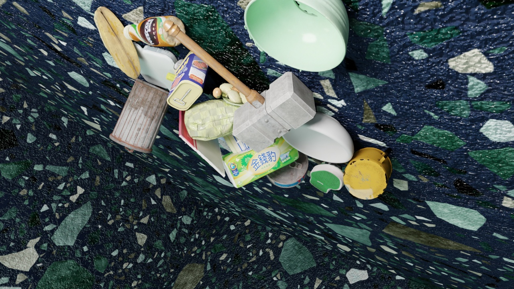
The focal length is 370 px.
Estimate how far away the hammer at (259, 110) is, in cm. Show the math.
Edge pixels: (173, 22), (256, 151)
True size across the view ≈ 29.4 cm
Apparent size = √((256 − 173)² + (151 − 22)²) = 153 px
Distance from the camera = focal length × true size / apparent size = 370 × 29.4 / 153 = 71.1 cm
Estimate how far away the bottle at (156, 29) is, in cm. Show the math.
Edge pixels: (123, 30), (185, 30)
True size across the view ≈ 13.1 cm
Apparent size = 185 − 123 = 62 px
Distance from the camera = focal length × true size / apparent size = 370 × 13.1 / 62 = 78.2 cm
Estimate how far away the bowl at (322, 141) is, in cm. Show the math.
Edge pixels: (290, 129), (350, 159)
True size across the view ≈ 15.6 cm
Apparent size = √((350 − 290)² + (159 − 129)²) = 67 px
Distance from the camera = focal length × true size / apparent size = 370 × 15.6 / 67 = 86.1 cm
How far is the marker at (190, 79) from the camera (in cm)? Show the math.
Edge pixels: (173, 81), (205, 81)
True size across the view ≈ 8.4 cm
Apparent size = 205 − 173 = 32 px
Distance from the camera = focal length × true size / apparent size = 370 × 8.4 / 32 = 97.1 cm
